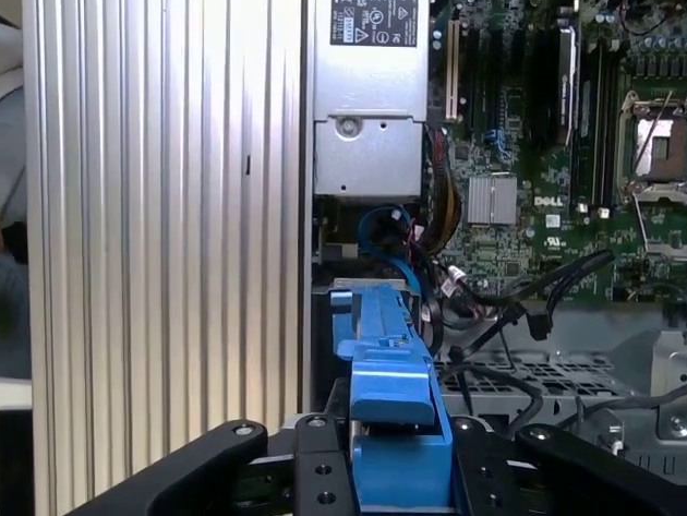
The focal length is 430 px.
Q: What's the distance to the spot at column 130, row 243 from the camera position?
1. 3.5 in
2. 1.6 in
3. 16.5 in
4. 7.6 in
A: 3.
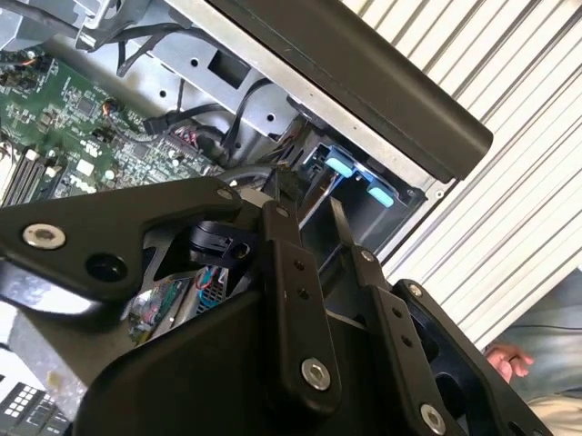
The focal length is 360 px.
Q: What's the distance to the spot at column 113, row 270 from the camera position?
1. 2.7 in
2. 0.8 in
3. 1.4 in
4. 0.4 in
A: 1.
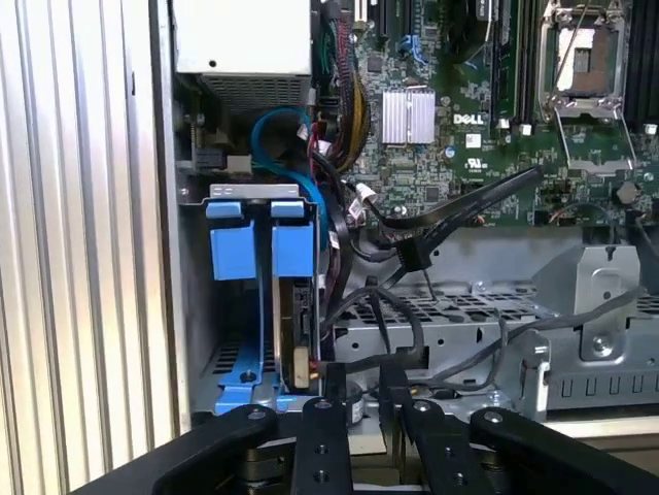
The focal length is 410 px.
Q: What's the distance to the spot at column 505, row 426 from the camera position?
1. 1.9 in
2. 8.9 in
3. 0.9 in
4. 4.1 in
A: 4.
